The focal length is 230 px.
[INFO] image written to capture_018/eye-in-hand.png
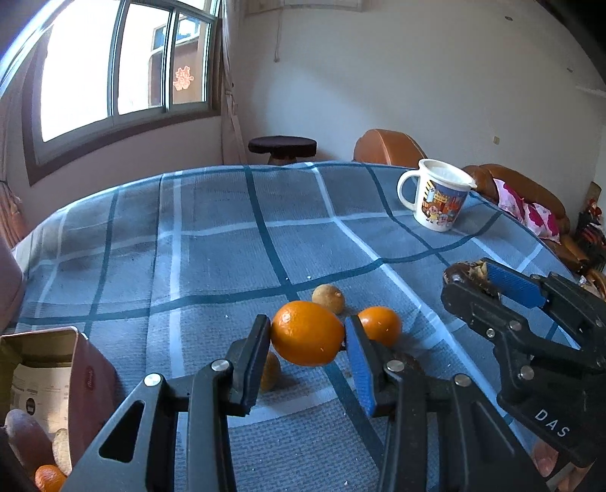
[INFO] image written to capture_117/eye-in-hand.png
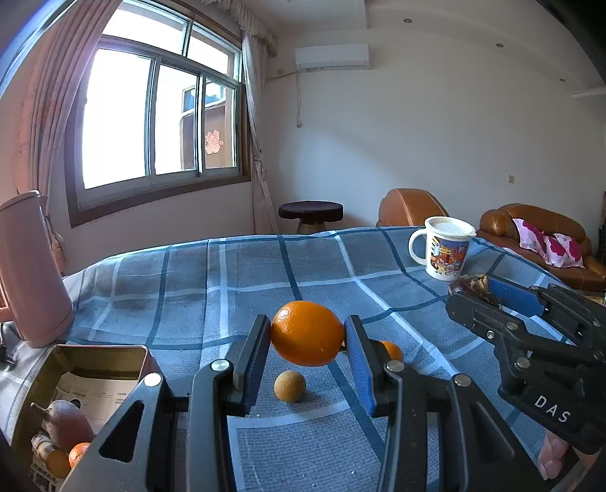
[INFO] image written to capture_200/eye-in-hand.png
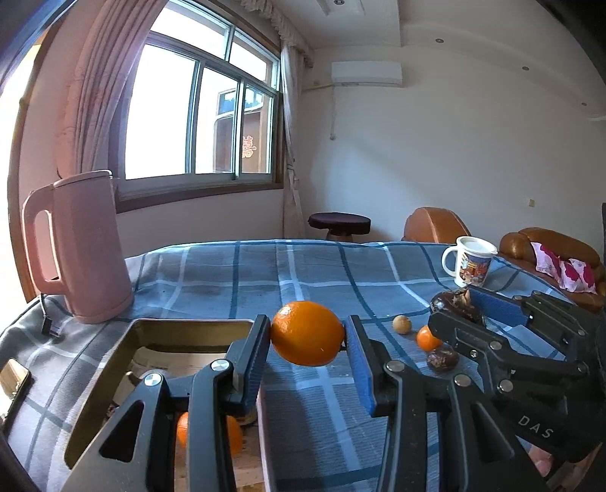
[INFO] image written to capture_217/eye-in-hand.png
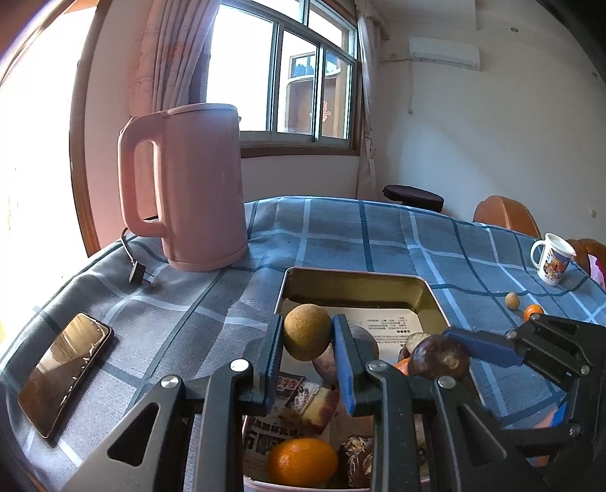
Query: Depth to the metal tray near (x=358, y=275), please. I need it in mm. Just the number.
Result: 235
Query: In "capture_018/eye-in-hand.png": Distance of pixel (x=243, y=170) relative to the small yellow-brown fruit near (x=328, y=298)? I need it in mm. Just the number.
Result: 234
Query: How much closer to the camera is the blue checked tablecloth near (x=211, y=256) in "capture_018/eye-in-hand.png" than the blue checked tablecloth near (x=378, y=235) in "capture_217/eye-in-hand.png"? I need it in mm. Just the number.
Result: 164
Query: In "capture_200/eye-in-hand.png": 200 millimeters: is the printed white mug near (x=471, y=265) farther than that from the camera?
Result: Yes.
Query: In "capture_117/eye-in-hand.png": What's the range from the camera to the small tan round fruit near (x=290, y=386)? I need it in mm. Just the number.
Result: 167
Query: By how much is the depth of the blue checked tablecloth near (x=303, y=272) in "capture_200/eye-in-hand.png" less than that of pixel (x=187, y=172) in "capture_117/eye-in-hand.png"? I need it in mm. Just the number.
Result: 1082
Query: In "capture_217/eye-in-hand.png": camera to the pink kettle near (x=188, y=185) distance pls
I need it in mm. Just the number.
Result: 258
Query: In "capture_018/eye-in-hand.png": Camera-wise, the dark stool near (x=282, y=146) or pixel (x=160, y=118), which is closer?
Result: pixel (x=160, y=118)
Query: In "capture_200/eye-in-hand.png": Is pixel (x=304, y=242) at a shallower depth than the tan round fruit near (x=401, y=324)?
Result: No.
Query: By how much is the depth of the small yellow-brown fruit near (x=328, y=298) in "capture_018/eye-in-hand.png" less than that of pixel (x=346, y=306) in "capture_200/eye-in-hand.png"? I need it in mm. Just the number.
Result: 173
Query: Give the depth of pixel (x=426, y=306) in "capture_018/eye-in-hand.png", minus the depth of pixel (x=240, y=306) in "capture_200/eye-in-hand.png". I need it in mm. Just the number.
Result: -152
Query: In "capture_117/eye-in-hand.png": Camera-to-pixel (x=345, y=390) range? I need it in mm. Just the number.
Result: 182
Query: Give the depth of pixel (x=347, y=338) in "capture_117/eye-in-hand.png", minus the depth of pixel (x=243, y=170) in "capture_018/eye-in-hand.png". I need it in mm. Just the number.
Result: -201
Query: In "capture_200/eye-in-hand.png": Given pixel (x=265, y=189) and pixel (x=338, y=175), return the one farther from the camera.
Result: pixel (x=338, y=175)
